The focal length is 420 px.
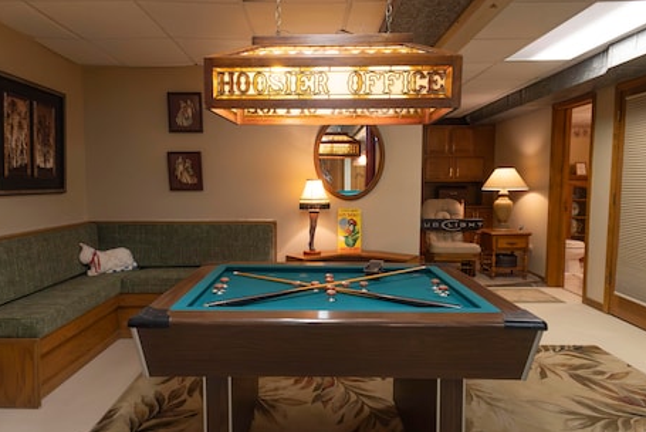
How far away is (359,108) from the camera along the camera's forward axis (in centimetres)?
189

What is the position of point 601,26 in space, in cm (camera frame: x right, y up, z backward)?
(227, 155, -344)

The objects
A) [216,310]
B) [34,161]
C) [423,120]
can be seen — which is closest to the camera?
[216,310]

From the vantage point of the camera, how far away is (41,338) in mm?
2541

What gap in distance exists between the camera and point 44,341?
2574mm

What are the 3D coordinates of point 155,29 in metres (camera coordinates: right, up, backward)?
(-1.29, 1.43, -3.13)

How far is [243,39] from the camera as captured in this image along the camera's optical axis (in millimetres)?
3396

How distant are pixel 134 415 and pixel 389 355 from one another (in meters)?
1.77

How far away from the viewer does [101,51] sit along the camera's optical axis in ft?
12.0

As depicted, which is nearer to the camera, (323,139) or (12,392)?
(12,392)

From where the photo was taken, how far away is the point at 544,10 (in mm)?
2616

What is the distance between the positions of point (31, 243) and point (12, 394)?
1086 millimetres

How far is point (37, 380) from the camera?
8.25ft

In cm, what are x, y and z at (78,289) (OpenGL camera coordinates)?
(-189, -56, -316)

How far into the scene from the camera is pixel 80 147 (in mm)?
4173

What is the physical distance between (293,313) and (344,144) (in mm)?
2981

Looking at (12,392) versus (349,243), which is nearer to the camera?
(12,392)

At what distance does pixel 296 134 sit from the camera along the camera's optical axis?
4293mm

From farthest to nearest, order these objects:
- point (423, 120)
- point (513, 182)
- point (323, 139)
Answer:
1. point (513, 182)
2. point (323, 139)
3. point (423, 120)

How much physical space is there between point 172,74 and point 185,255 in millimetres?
1852

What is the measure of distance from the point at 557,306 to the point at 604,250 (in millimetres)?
764

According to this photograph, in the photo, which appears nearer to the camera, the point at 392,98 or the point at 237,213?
the point at 392,98

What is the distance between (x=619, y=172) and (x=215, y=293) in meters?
4.22
